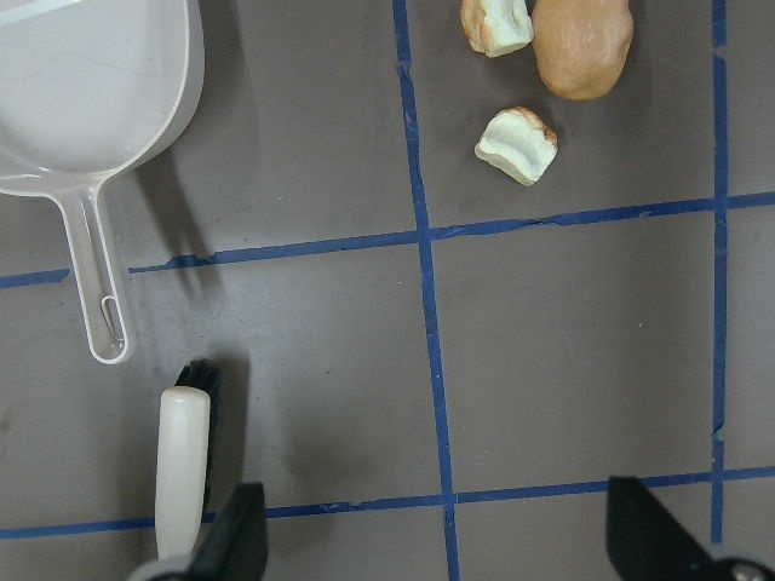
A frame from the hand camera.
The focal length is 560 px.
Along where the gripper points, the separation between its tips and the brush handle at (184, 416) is 270 mm.
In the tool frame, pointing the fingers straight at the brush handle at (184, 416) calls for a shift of 172 mm left and 71 mm down.
